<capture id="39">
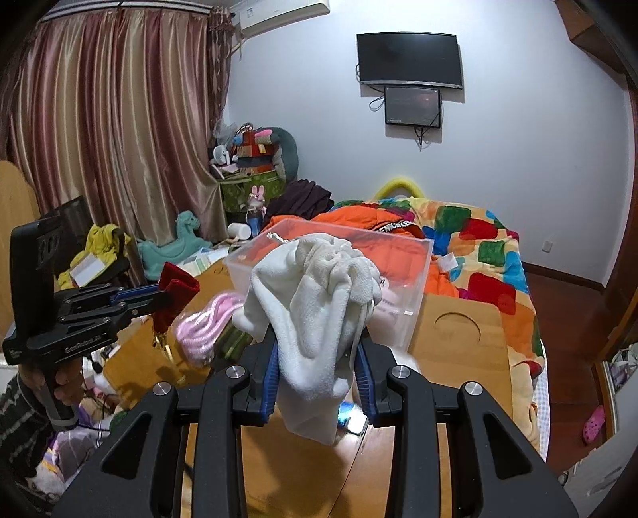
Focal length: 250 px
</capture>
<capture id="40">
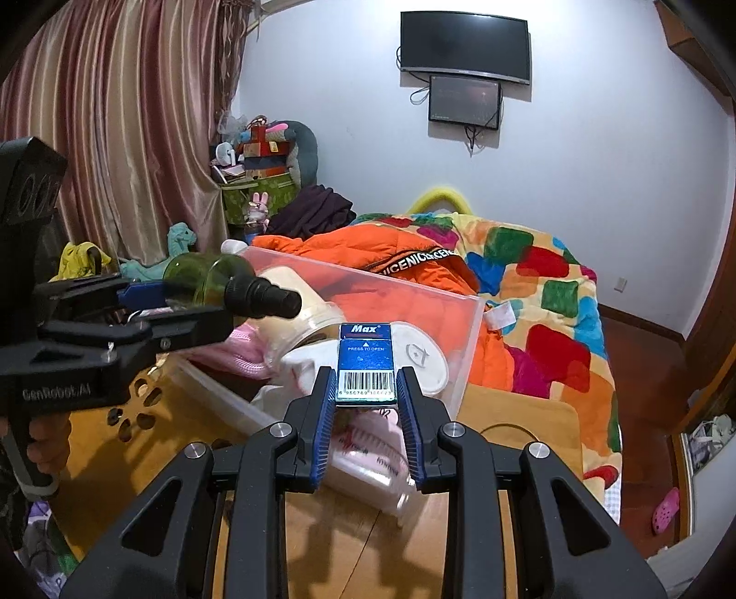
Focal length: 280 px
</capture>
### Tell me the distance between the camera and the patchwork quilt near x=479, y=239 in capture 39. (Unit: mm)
680

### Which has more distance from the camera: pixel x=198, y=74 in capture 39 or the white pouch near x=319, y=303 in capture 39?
pixel x=198, y=74 in capture 39

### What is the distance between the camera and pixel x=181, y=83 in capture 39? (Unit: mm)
1328

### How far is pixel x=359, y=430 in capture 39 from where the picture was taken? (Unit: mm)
180

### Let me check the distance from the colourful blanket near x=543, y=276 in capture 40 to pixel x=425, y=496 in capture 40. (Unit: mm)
642

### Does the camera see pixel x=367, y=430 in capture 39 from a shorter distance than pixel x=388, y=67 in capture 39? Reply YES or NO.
YES.

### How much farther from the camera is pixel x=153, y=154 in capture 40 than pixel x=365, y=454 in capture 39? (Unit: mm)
1070

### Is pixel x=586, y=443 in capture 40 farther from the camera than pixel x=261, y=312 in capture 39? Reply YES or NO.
YES.

